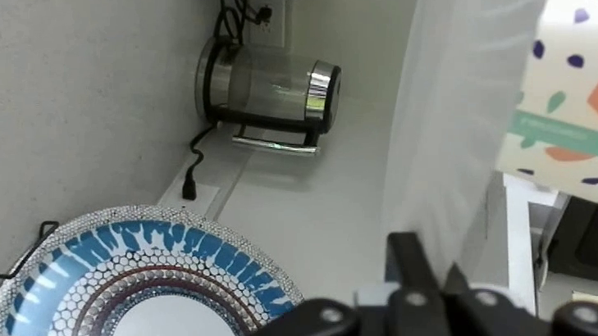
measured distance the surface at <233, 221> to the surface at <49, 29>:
0.492 m
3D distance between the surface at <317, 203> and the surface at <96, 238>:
0.450 m
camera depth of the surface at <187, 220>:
0.849 m
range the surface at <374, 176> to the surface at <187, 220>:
0.444 m
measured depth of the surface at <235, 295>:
0.816 m
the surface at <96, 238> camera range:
0.758 m
